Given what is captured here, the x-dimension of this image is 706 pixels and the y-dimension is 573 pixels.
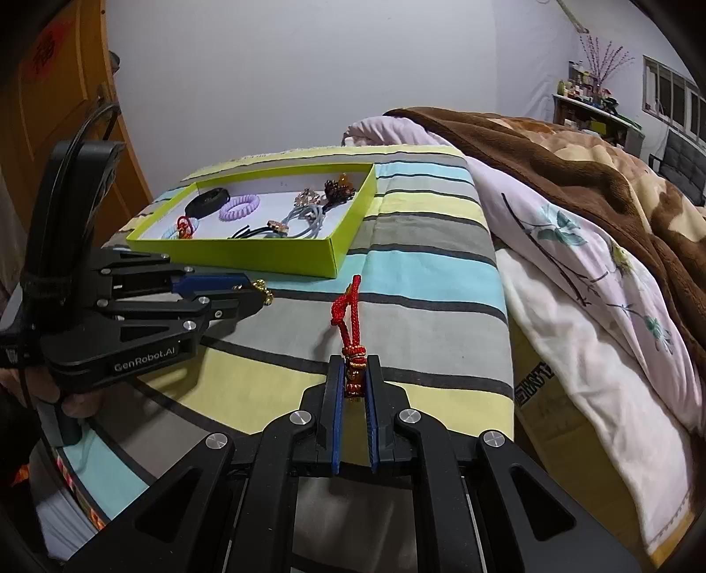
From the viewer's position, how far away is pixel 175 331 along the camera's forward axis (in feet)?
0.351

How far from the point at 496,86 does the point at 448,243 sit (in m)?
1.841

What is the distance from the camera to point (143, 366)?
89mm

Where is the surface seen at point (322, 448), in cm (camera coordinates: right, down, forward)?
(-0.8, 4.5, 7.1)

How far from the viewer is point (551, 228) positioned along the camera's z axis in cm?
28.1

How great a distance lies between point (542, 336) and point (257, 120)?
4.582 ft

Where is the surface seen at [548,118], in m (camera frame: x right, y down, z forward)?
(1.575, -1.418, 1.371)

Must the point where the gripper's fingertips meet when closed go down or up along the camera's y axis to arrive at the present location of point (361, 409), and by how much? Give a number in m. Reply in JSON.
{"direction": "down", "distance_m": 0.019}

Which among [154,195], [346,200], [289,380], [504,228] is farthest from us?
[154,195]

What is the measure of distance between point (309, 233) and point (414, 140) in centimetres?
42.3

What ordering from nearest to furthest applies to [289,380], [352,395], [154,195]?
[352,395]
[289,380]
[154,195]

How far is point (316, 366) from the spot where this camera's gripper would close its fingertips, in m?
0.026

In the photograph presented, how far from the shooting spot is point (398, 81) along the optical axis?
109.1cm

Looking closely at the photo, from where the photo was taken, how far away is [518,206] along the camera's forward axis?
32.4 cm

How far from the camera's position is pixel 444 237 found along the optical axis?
0.208 metres

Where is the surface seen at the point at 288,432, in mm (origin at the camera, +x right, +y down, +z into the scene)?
(-18, 40, 71)

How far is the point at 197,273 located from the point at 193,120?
4.377 ft

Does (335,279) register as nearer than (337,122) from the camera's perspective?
Yes

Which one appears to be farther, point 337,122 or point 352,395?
point 337,122

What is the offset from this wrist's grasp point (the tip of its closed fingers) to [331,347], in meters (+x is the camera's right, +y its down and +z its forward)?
(-0.012, -0.007, 0.025)

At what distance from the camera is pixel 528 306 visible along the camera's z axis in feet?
0.991

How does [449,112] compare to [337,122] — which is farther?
[337,122]

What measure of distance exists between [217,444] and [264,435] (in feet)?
0.048

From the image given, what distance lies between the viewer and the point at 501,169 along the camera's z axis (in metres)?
0.434

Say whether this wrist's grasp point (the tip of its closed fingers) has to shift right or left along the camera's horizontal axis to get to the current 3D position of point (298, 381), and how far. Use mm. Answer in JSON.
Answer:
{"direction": "left", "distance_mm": 30}

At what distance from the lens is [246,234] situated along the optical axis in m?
0.243

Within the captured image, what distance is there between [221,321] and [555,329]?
0.361 metres
